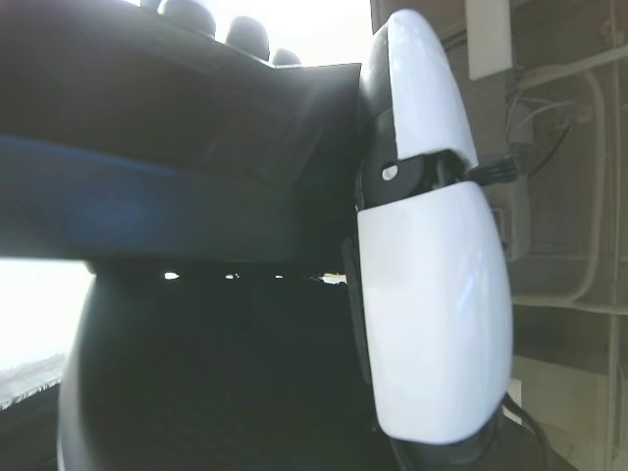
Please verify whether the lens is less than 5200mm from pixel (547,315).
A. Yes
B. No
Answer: A. Yes
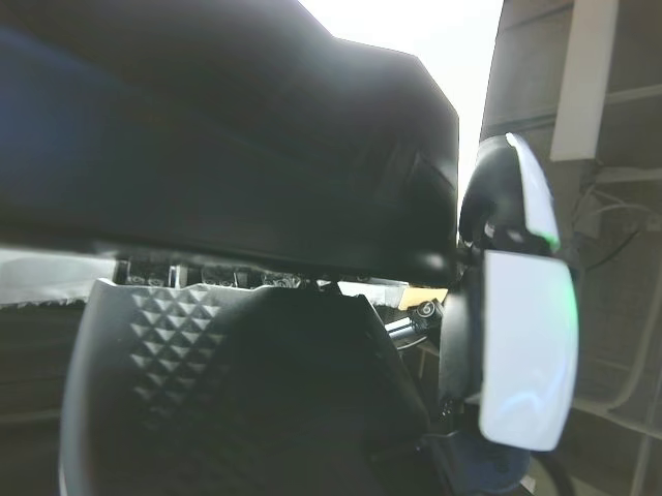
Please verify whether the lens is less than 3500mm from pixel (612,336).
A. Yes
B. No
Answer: A. Yes
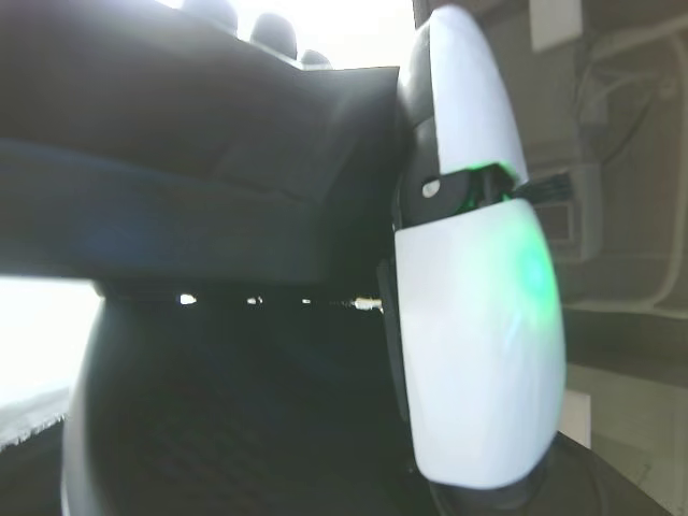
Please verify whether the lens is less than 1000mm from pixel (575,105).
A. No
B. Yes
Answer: A. No
